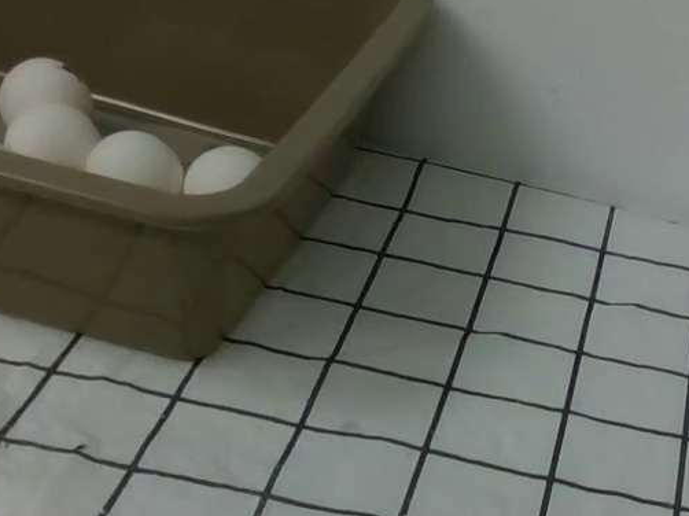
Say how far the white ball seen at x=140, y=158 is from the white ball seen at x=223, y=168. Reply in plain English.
Between the white ball seen at x=140, y=158 and the white ball seen at x=223, y=168, the distance is 3 cm.

